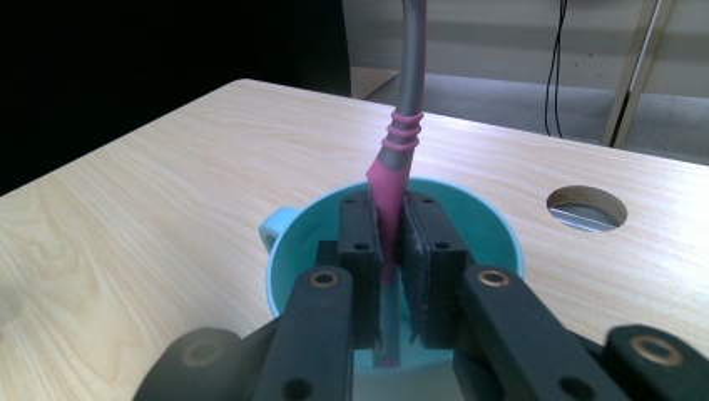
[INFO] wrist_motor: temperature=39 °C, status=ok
Q1. Estimate the distance that separates the point seen at x=395, y=176 and pixel x=295, y=345. (in inches) A rough figure will do.
A1. 2 in.

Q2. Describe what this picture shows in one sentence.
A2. A black gripper holds a slim pink and grey object over a light blue cup on a pale wooden table.

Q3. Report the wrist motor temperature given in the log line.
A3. 39 °C

Q4. Relative to the camera, is the point seen at x=395, y=176 nearer than pixel x=427, y=137? Yes or no?
A4. Yes.

Q5. Between pixel x=530, y=25 and pixel x=636, y=27, what's the distance in inches? A rough figure will do.
A5. 11 in.

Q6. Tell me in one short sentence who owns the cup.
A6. I can't tell from the photo who owns the cup.

Q7. From the camera's point of view, is pixel x=636, y=27 more than 23 in away? Yes or no?
A7. Yes.

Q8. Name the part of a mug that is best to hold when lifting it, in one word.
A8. Handle

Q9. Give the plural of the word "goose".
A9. Geese

